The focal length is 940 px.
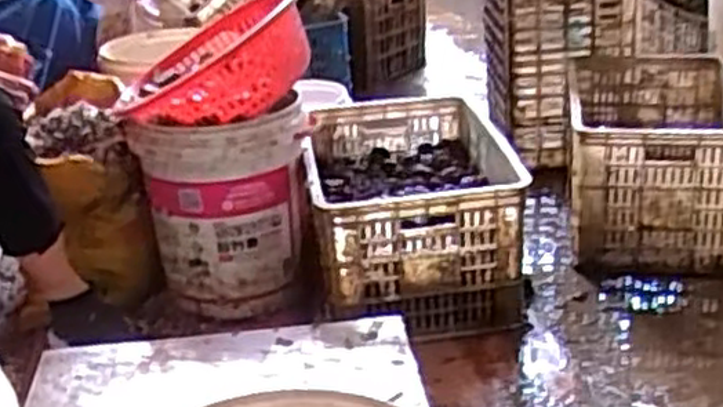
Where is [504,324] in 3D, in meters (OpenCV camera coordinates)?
(0.256, 0.217, 1.669)

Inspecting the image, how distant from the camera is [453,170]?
193.5 cm

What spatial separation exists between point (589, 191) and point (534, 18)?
61.4 centimetres

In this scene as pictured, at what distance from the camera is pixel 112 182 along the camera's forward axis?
1.772 m

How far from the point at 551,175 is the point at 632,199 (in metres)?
0.632

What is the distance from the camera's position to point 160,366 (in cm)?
138.6

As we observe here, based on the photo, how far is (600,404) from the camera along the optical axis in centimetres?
144.1

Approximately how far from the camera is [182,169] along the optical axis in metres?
1.668

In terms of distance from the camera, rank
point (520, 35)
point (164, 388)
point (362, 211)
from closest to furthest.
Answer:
point (164, 388), point (362, 211), point (520, 35)

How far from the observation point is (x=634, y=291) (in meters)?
1.796

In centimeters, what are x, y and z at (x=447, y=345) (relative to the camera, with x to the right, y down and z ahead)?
(15.1, 24.9, 164.1)

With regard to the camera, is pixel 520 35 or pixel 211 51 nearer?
pixel 211 51

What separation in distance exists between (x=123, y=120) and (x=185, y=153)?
0.179 m

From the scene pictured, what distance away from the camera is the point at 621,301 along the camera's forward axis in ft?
5.845

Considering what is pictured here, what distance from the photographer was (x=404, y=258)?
160.7 centimetres

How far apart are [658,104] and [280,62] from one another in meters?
1.016

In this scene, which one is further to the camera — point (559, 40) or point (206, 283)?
point (559, 40)

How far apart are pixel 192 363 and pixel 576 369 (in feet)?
2.066

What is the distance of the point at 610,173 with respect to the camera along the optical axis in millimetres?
1799

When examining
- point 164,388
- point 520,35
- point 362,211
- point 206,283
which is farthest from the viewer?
point 520,35

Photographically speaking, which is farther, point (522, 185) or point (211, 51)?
point (211, 51)

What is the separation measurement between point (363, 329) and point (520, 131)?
3.603 ft

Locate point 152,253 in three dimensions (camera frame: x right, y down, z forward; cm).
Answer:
(-39.9, 9.5, 182.6)
